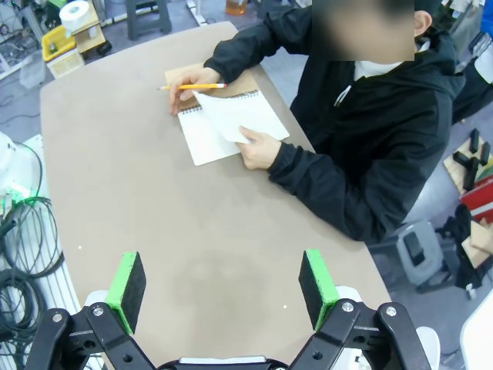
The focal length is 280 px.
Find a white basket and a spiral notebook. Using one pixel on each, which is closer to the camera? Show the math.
White basket: pixel (71, 61), depth ≈ 150.1 cm
Spiral notebook: pixel (211, 123), depth ≈ 61.1 cm
Compare the depths: 61.1 < 150.1
Answer: spiral notebook
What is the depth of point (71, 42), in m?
1.49
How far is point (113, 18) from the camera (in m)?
1.85
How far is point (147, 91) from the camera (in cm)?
62.4
